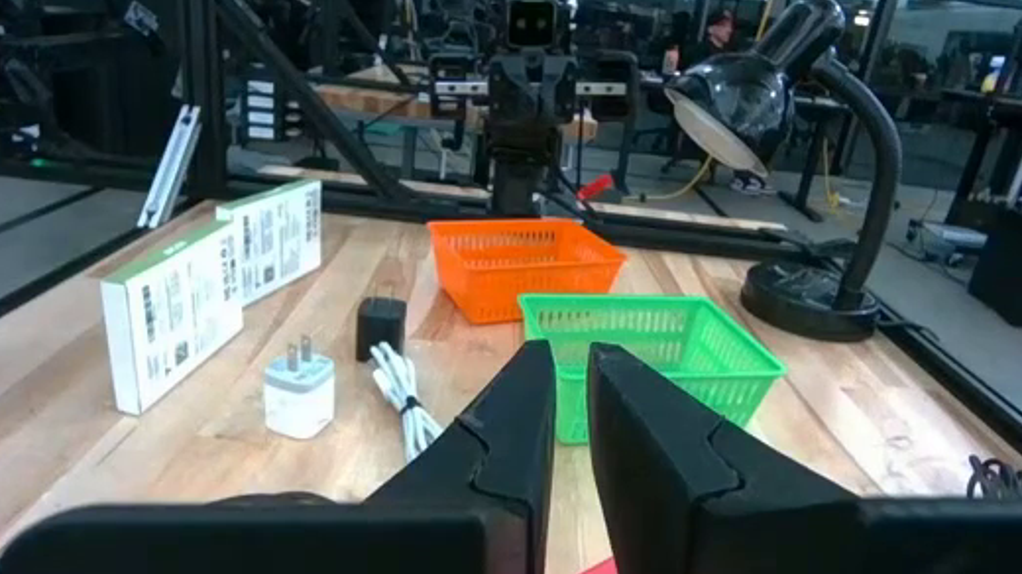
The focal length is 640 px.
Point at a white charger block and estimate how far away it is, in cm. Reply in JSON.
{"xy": [299, 400], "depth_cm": 36.3}
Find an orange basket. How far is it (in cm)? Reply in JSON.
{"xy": [521, 248], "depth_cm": 63.8}
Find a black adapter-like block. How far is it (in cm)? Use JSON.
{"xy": [382, 311], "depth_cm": 45.5}
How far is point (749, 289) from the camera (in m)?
0.64
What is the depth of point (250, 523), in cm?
3.5
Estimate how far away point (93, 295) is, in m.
0.51
